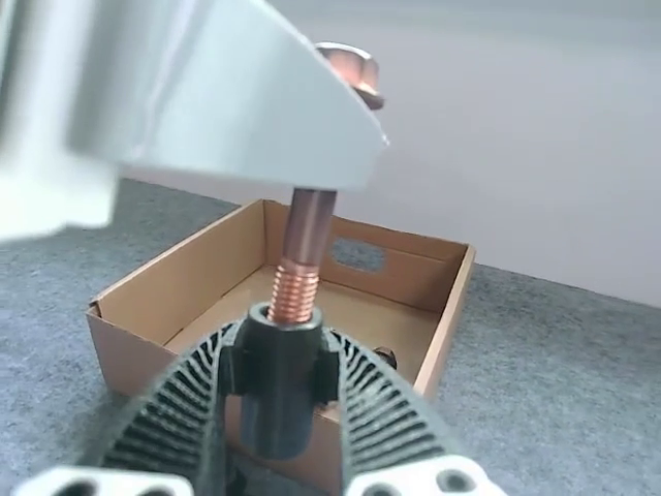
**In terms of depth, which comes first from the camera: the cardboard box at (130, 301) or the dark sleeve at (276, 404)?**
Closer: the dark sleeve

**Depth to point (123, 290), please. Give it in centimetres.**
27.6 centimetres from the camera.

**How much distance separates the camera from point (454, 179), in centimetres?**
It's 43.1 centimetres away.

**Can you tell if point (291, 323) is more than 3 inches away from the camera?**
yes

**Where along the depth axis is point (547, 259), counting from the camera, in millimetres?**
426 millimetres.

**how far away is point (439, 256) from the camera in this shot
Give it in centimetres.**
That's 36.5 centimetres.

